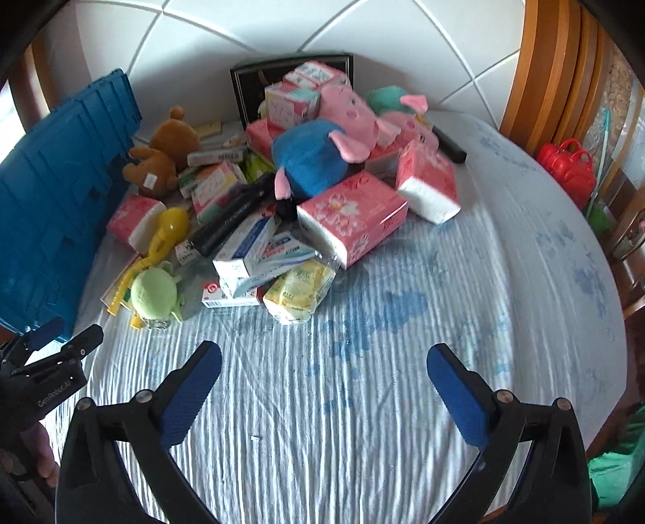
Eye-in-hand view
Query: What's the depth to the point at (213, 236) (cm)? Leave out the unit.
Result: 28.4
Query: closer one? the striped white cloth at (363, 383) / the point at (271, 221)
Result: striped white cloth at (363, 383)
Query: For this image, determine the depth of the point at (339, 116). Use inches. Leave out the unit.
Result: 11.3
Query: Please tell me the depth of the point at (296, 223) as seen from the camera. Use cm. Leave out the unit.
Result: 33.5
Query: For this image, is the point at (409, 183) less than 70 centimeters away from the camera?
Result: yes
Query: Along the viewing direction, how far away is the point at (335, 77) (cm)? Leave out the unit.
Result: 32.7
